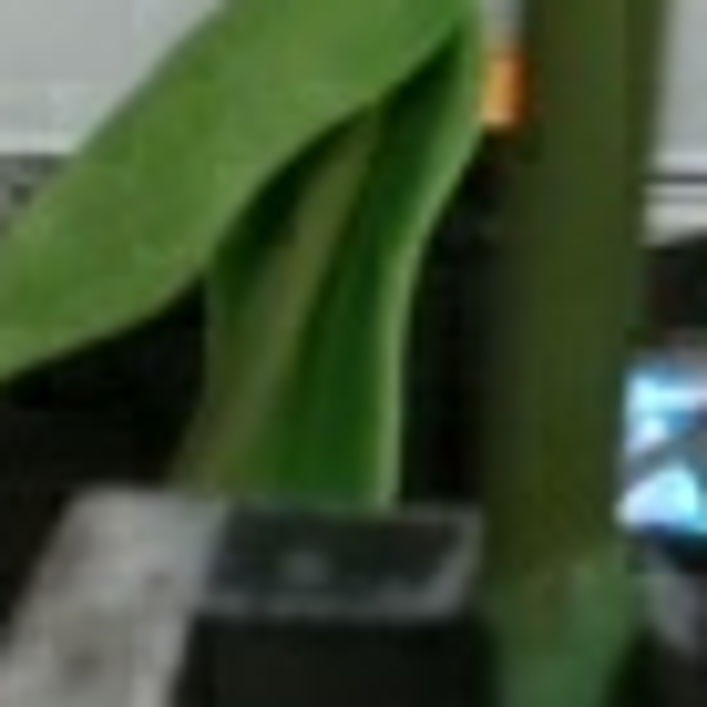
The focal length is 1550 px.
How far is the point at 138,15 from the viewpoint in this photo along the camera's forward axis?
13.47 inches

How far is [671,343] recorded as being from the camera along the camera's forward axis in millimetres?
507

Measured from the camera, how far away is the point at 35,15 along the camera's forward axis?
0.342 metres

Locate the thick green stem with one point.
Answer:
(589, 189)

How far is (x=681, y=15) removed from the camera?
0.342 meters

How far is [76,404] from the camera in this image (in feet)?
4.392

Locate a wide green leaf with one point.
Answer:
(220, 189)

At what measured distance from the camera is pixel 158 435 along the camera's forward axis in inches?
53.02

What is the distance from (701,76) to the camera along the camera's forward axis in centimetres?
34.9

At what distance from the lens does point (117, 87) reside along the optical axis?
349mm
